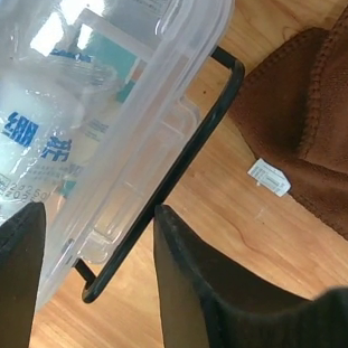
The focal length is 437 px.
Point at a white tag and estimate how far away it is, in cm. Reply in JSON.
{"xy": [268, 177], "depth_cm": 25.4}
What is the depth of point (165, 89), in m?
0.14
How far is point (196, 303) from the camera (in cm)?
7.1
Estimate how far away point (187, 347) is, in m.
0.08
